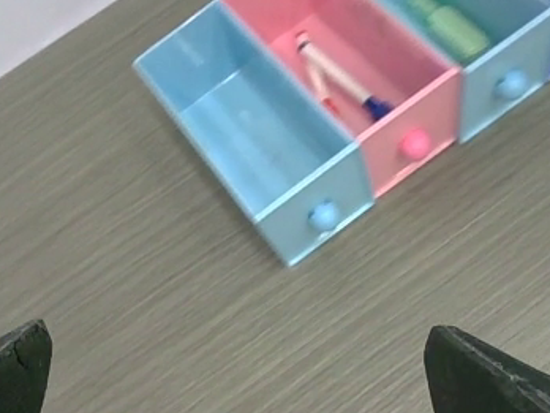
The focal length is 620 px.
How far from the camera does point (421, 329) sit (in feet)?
1.24

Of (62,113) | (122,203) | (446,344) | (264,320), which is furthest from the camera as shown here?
(62,113)

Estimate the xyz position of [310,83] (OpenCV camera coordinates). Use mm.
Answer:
(27, -92, 480)

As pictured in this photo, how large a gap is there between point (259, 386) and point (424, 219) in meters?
0.15

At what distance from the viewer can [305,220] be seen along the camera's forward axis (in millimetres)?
384

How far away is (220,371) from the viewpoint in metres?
0.39

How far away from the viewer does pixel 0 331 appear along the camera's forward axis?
44.2 centimetres

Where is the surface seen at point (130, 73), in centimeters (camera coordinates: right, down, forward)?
(-12.3, -11.2, 53.4)

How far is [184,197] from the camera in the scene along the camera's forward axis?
1.517 feet

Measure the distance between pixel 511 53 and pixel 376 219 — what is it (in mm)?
130

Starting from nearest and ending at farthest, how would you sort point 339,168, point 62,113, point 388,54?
point 339,168
point 388,54
point 62,113

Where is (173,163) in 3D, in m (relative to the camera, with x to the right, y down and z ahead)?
(-0.078, -0.032, 0.479)

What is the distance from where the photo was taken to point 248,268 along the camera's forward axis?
1.388 ft

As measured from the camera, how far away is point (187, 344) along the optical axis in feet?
1.33

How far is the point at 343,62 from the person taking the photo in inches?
19.10

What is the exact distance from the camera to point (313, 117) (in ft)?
1.34

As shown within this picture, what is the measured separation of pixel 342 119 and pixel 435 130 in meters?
0.08

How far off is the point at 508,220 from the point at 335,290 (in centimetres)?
11.8

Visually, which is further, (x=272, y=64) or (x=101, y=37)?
(x=101, y=37)

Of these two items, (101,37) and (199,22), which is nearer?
(199,22)

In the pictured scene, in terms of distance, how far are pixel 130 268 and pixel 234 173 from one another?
0.10 meters

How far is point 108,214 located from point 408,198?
222 millimetres

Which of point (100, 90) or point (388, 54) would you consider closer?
point (388, 54)
